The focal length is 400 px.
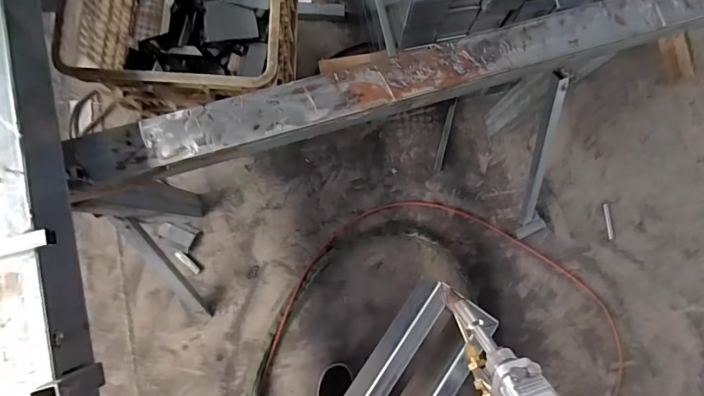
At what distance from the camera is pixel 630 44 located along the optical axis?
706mm

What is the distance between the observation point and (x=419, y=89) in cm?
66.0

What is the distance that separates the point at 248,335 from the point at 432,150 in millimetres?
808

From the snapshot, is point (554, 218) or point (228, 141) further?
point (554, 218)

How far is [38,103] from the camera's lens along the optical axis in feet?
1.92

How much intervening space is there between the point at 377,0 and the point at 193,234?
84.8 cm

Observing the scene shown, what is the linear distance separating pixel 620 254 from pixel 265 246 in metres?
1.17

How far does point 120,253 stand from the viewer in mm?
1244

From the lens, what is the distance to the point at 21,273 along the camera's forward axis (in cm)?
52.8

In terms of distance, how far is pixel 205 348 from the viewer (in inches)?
47.81

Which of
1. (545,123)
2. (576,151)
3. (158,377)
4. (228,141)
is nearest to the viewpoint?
(228,141)

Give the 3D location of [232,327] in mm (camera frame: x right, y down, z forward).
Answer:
(-355, 390, 1231)

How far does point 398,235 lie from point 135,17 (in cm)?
86.6

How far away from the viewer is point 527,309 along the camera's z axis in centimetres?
124.4

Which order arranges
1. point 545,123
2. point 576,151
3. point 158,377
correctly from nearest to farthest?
1. point 545,123
2. point 158,377
3. point 576,151

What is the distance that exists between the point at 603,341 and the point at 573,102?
0.80 m

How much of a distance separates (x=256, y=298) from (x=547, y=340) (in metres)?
0.92

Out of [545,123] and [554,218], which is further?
[554,218]

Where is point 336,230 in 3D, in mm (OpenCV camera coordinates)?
(-43, 101, 1247)

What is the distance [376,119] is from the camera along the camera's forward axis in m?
1.30

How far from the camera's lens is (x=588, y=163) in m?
1.31

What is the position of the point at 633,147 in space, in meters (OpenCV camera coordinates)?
(0.983, -0.177, 1.306)
